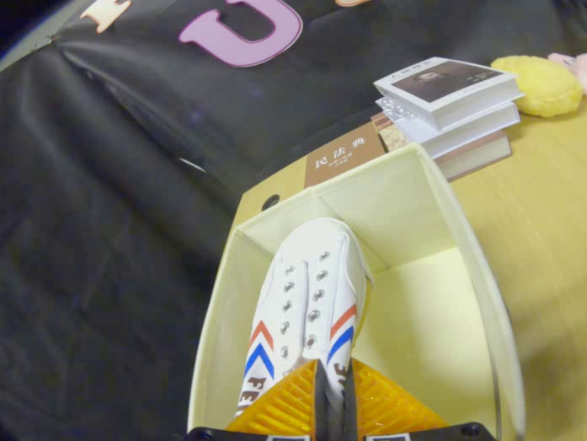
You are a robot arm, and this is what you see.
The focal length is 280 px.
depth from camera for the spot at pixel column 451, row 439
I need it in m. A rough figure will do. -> It's 0.05 m away.
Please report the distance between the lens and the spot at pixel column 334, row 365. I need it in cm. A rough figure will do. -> Estimated at 12 cm.
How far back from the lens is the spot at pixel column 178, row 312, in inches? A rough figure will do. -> The spot at pixel column 178, row 312 sits about 28 in away.
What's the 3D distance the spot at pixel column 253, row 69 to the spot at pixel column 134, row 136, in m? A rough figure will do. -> Around 0.45 m, point to point.
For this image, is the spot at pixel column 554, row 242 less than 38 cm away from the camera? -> yes
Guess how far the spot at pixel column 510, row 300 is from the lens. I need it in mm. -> Depth: 193 mm.
